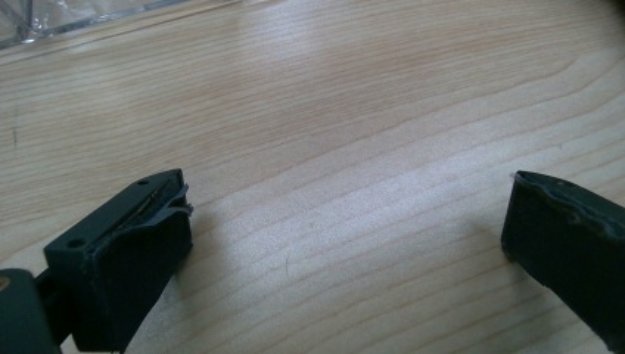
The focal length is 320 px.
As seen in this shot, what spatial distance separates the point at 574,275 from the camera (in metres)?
0.066

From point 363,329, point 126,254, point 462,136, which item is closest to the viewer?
point 126,254

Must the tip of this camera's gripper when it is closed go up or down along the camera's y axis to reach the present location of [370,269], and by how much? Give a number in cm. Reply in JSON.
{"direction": "down", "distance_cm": 2.5}

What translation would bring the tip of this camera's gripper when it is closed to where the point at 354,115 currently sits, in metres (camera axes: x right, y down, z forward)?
(0.005, -0.024, 0.003)

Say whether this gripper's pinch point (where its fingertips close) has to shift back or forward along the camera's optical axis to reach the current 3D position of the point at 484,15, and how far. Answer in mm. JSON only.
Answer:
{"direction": "forward", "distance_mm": 23}

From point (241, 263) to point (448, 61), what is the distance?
10.7 centimetres

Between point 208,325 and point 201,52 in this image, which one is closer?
point 208,325

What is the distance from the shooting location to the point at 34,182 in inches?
4.12

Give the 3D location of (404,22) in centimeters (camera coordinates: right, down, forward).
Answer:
(3.9, -6.5, 13.3)

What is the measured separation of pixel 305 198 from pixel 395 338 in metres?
0.047

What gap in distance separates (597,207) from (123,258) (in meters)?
0.095

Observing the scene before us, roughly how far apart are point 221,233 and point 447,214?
6.9cm

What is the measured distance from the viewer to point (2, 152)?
10.9 cm

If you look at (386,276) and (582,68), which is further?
(582,68)

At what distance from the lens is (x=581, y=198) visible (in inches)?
2.65

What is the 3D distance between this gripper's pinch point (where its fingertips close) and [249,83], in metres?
0.051

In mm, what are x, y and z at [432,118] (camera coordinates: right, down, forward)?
(43, -21, 113)

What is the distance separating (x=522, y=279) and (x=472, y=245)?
1.6 centimetres

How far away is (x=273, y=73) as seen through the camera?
0.123m

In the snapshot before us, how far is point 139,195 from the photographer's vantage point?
7.2cm

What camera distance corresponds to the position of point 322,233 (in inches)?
3.80

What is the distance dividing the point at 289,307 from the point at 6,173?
0.342 feet

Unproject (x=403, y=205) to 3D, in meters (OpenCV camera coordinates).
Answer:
(0.028, 0.009, 0.100)

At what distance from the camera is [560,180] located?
0.248 feet

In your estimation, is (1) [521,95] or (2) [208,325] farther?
(1) [521,95]

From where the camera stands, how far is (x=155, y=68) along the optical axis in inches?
4.90

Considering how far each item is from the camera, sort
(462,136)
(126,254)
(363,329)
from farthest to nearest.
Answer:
(462,136)
(363,329)
(126,254)
